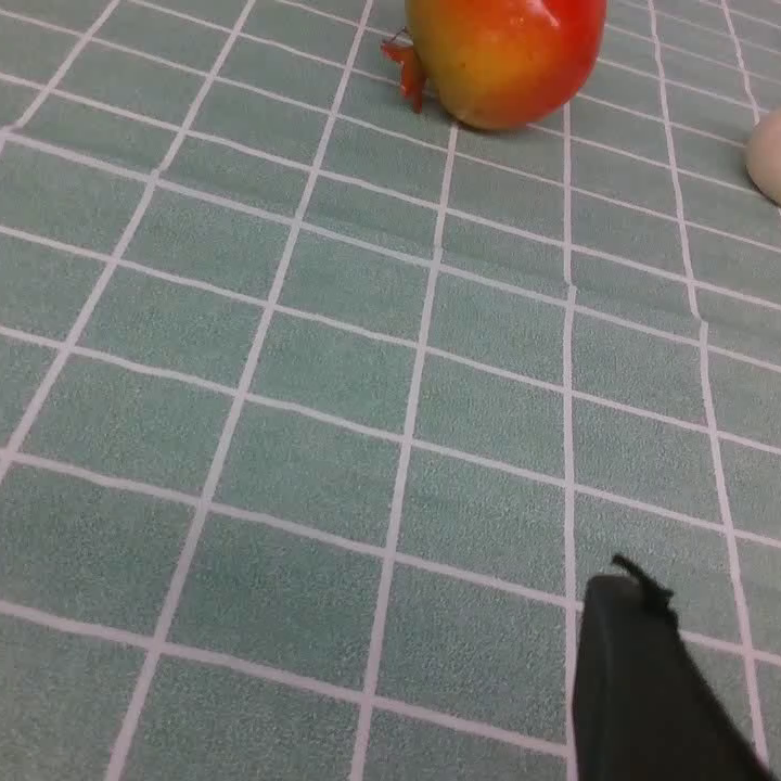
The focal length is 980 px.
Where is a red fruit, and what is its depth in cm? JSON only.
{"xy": [504, 52], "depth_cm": 36.1}
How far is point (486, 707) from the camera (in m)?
0.225
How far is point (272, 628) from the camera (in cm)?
22.5
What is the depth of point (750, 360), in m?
0.340
